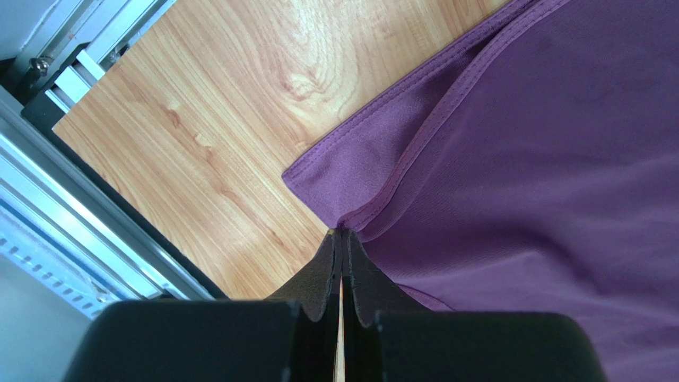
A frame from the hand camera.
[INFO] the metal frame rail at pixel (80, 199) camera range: 0.263 m
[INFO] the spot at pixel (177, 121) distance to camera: 0.210 m
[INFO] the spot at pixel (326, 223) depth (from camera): 0.232 m
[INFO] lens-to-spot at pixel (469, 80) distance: 0.164 m
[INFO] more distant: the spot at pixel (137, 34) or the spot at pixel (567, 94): the spot at pixel (137, 34)
